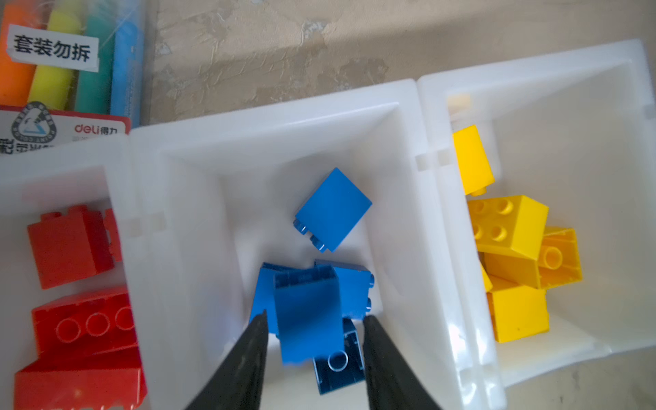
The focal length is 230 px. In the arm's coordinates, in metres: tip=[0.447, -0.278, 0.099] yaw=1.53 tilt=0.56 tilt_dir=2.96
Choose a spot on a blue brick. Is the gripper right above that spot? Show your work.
Blue brick: pixel (308, 308)
Spot straight below the gripper: (311, 314)
Error right in the image ≈ -0.001 m
Error up in the image ≈ 0.003 m
Image right, in the arm's axes = (cos(yaw), sin(yaw)) = (cos(1.53), sin(1.53)) = (0.041, 0.999)
Image up, in the arm's axes = (-sin(yaw), cos(yaw)) = (-0.999, 0.041)
Move = error right × image right + error up × image up = -0.001 × (0.041, 0.999) + 0.003 × (-0.999, 0.041) = (-0.003, -0.001) m
Goal = tip + move = (0.447, -0.278) + (-0.003, -0.001) = (0.444, -0.279) m
Distance to move = √((-0.003)² + (-0.001)²) = 0.003 m
Lined up (within 0.02 m)? 0.003 < 0.02, so yes
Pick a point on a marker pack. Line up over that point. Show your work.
Marker pack: pixel (67, 64)
Spot straight below the gripper: (311, 314)
Error right in the image ≈ -0.150 m
Error up in the image ≈ 0.134 m
Image right, in the arm's axes = (cos(yaw), sin(yaw)) = (cos(1.53), sin(1.53)) = (0.041, 0.999)
Image up, in the arm's axes = (-sin(yaw), cos(yaw)) = (-0.999, 0.041)
Move = error right × image right + error up × image up = -0.150 × (0.041, 0.999) + 0.134 × (-0.999, 0.041) = (-0.140, -0.144) m
Goal = tip + move = (0.447, -0.278) + (-0.140, -0.144) = (0.307, -0.422) m
Distance to move = √((-0.140)² + (-0.144)²) = 0.201 m
Lined up to begin with (within 0.02 m)? 0.201 ≥ 0.02, so no
